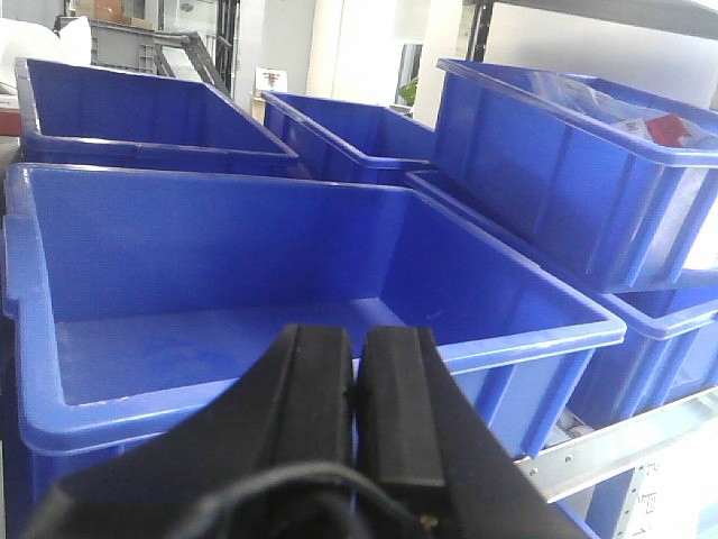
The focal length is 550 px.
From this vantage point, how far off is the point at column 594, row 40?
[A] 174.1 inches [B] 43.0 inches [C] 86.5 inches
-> B
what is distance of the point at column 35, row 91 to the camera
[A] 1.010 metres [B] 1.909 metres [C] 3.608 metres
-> A
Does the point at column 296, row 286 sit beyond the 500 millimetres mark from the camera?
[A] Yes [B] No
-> A
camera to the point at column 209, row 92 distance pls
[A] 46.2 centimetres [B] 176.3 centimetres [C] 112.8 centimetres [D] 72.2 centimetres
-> C
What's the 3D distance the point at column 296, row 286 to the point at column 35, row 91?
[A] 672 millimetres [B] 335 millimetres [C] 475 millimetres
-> A
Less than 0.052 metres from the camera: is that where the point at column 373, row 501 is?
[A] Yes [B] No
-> B
